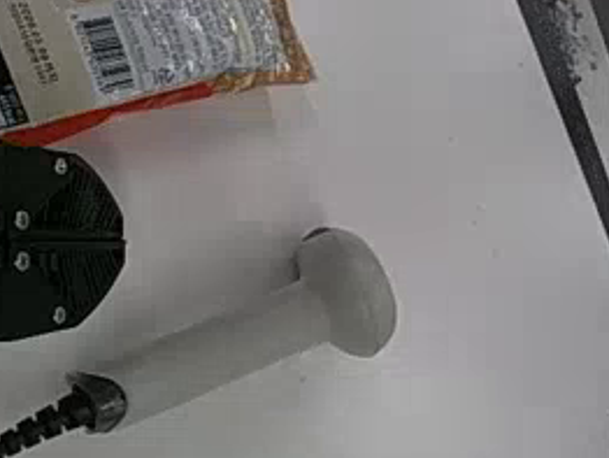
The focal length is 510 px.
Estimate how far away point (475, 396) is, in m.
0.359
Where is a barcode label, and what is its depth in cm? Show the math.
Location: (110, 66)
Edges: (93, 19), (120, 96)
Apparent span = sqrt((120 - 93)^2 + (96 - 19)^2) = 82 px
Real span: about 3.5 cm
Distance from the camera = focal length * real span / apparent span = 510 * 3.5 / 82 = 21.8 cm
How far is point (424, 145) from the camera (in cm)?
38.1
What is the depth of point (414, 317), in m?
0.343
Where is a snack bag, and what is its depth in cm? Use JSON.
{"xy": [10, 47], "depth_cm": 20.4}
